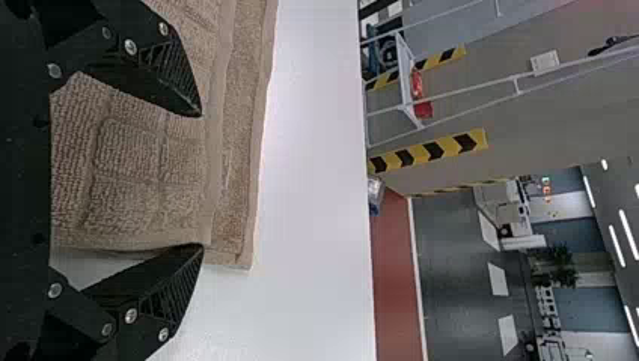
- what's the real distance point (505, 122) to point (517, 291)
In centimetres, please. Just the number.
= 810.6
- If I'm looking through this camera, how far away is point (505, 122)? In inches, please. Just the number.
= 71.5
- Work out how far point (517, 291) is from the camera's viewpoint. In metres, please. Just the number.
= 8.202
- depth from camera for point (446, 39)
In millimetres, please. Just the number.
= 2171
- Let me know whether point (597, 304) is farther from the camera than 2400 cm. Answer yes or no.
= no
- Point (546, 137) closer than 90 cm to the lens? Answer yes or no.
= no
